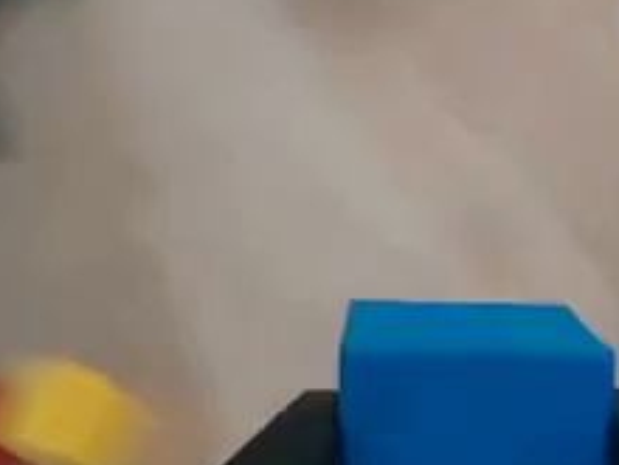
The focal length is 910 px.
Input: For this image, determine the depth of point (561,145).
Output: 33.0 cm
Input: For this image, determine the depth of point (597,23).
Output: 35.5 cm
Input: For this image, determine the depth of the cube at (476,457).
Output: 9.3 cm
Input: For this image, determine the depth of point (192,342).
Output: 34.7 cm
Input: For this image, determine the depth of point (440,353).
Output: 9.4 cm
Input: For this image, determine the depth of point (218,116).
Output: 41.3 cm
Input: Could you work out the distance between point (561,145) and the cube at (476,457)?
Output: 25.5 cm
